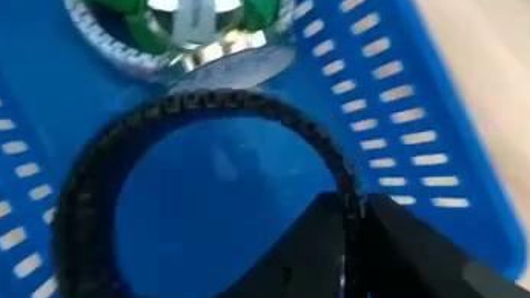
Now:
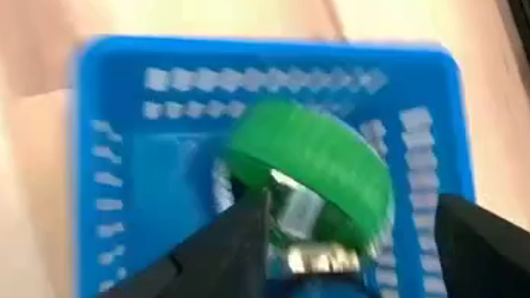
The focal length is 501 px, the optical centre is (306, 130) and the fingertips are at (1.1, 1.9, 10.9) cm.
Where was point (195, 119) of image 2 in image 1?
out of view
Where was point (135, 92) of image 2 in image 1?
out of view
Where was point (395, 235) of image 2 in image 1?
[321, 17]
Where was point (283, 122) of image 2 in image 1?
out of view
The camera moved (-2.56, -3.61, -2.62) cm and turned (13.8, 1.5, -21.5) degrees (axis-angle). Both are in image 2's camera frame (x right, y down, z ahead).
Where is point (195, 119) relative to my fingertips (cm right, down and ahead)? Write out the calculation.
Same point in image 1: out of view, so can't triangulate
Depth by eye ≈ 17.0 cm
Right of the camera = (x − centre x) × depth ÷ focal length = (195 − 306) × 17.0 ÷ 501 = -3.8 cm
Down from the camera = (y − centre y) × depth ÷ focal length = (119 − 130) × 17.0 ÷ 501 = -0.4 cm
From the fingertips = (right, down, depth) − fingertips = (-3.8, -0.4, 17.0) − (1.1, 1.9, 10.9) = (-4.9, -2.3, 6.1) cm
Between the fingers? no
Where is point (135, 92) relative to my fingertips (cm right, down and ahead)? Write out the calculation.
Same point in image 1: out of view, so can't triangulate
Depth by eye ≈ 14.3 cm
Right of the camera = (x − centre x) × depth ÷ focal length = (135 − 306) × 14.3 ÷ 501 = -4.9 cm
Down from the camera = (y − centre y) × depth ÷ focal length = (92 − 130) × 14.3 ÷ 501 = -1.1 cm
From the fingertips = (right, down, depth) − fingertips = (-4.9, -1.1, 14.3) − (1.1, 1.9, 10.9) = (-6.0, -3.0, 3.4) cm
Between the fingers? no
